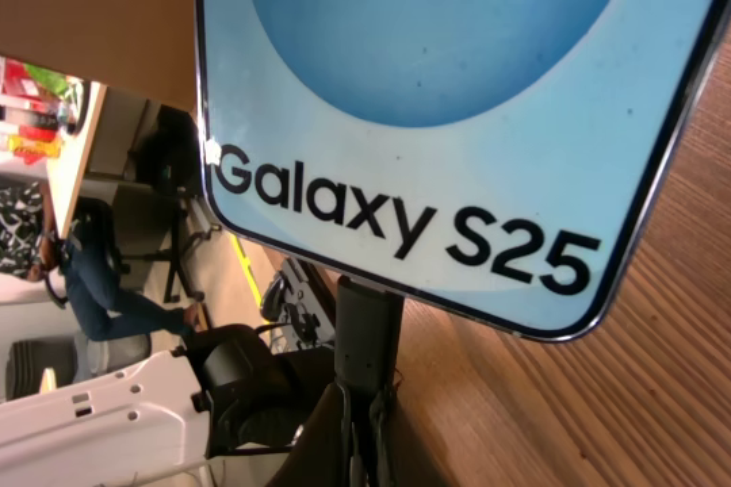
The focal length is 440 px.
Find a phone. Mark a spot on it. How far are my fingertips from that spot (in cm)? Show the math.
Where the fingertips would meet: pixel (361, 403), depth ≈ 9.5 cm
Phone: pixel (440, 135), depth ≈ 6.0 cm
Ahead = object depth − fingertip depth = 6.0 − 9.5 = -3.5 cm
Right of the fingertips ≈ 1.1 cm
Down from the fingertips ≈ -4.9 cm
Straight-line distance = √(ahead² + right² + down²) = √((-3.5)² + 1.1² + (-4.9)²) = 6.1 cm
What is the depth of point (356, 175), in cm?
6.7
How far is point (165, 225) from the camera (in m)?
2.489
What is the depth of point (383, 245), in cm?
6.9
